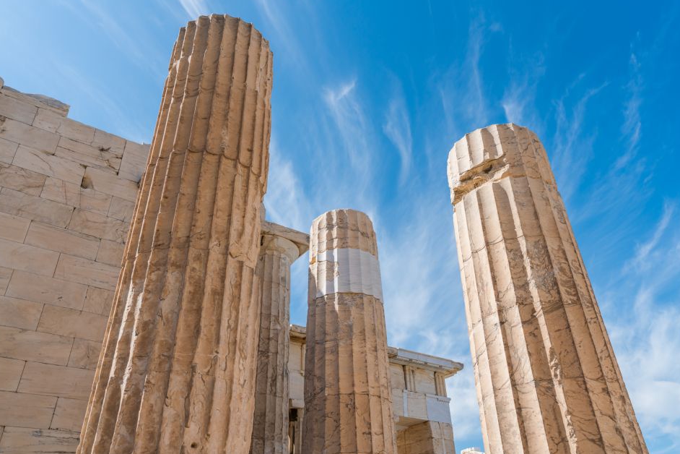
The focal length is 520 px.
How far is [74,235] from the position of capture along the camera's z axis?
34.4 ft

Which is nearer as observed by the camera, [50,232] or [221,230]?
[221,230]

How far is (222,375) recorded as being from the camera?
5.10 m

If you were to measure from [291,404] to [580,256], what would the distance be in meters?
12.4

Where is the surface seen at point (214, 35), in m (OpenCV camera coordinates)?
(-1.89, -2.90, 7.87)

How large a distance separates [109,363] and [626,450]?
17.0ft

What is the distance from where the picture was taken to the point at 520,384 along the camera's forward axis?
577 centimetres

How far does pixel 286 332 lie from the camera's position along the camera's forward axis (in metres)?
14.4

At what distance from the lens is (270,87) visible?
26.8 feet

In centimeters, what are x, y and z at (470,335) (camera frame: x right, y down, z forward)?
(169, 141, 676)

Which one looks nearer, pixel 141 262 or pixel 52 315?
pixel 141 262

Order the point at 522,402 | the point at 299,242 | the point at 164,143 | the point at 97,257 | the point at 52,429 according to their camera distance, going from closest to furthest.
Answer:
the point at 522,402 → the point at 164,143 → the point at 52,429 → the point at 97,257 → the point at 299,242

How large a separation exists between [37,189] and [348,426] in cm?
782

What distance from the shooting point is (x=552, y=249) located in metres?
6.59

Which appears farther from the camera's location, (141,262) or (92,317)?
(92,317)

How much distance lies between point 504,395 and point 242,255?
11.1ft

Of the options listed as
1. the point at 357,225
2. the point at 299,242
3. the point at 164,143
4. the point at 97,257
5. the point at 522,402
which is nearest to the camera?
the point at 522,402

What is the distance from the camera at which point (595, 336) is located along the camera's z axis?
19.2 ft

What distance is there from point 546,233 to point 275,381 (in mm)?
8745

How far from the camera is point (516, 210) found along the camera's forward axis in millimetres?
6920

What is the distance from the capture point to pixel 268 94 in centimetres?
798

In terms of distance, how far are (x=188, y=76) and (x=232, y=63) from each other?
0.66 m

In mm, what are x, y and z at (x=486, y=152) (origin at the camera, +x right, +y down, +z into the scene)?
(2195, -1117, 7785)
